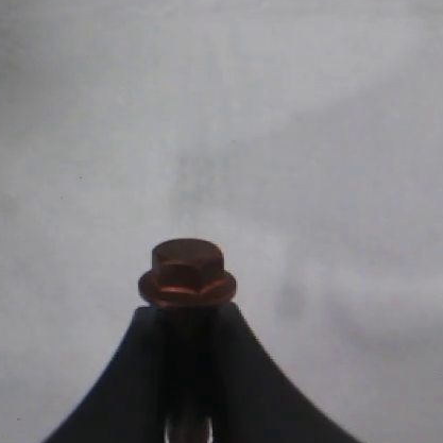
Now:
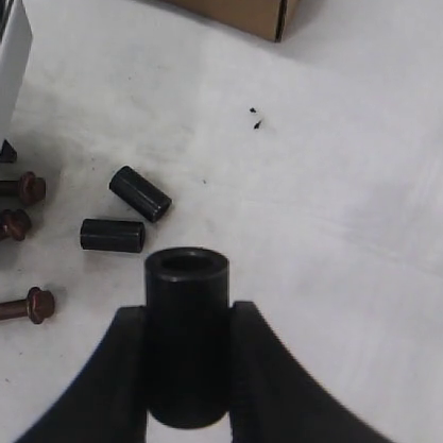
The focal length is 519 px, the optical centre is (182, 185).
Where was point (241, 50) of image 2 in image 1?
out of view
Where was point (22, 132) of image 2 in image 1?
out of view
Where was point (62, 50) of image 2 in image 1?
out of view
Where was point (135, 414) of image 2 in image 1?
on the gripper
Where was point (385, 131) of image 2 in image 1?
out of view
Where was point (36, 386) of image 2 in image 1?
out of view
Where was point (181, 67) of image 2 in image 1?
out of view
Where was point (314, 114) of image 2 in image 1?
out of view
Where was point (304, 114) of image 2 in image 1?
out of view
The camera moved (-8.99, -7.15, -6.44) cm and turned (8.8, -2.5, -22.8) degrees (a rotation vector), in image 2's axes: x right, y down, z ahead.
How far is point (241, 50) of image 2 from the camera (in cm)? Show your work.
In image 1: out of view, so can't triangulate
Estimated depth ≈ 31.8 cm
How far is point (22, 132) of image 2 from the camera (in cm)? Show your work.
In image 1: out of view, so can't triangulate
Estimated depth ≈ 31.9 cm
